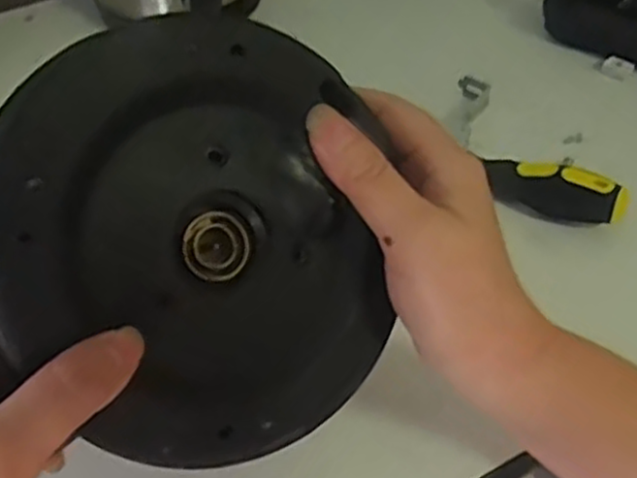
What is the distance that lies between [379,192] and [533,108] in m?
0.311

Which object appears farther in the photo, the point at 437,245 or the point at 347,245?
the point at 347,245

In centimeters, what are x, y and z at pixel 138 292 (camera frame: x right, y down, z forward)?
(-5.9, 1.8, 24.5)

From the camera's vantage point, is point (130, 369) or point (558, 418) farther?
point (558, 418)

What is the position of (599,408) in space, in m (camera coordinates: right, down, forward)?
(0.105, 0.064, 0.272)

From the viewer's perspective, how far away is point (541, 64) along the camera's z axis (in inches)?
22.37

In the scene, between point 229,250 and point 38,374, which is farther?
point 229,250

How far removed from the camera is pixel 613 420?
273 millimetres

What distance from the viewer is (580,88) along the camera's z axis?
1.781 feet

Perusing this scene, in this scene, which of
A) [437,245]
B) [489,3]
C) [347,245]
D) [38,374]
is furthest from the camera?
[489,3]

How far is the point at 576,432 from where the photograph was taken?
27.1 cm

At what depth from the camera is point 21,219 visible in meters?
0.220

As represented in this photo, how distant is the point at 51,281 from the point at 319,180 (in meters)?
0.098

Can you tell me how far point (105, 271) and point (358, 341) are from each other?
0.322ft

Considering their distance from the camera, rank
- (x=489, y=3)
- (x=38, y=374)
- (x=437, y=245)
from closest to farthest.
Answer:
(x=38, y=374) < (x=437, y=245) < (x=489, y=3)

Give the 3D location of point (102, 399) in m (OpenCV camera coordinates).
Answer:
(-0.063, 0.047, 0.219)

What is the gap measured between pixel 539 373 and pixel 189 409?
12.5 cm

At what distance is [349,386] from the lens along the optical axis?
0.921ft

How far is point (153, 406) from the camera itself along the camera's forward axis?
0.244 metres

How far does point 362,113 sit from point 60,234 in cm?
11.6

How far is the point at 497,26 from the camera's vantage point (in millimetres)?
621

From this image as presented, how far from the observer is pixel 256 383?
263 mm

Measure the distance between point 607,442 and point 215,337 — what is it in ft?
0.496
